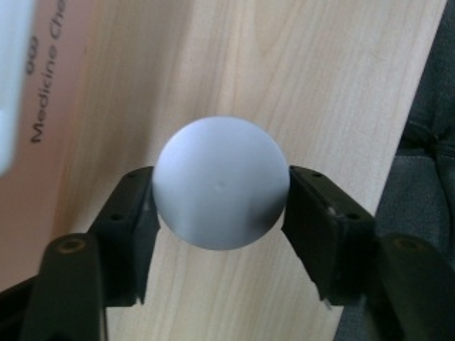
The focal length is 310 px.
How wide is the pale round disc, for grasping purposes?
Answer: 4.0 centimeters.
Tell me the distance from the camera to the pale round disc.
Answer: 9.0 centimeters.
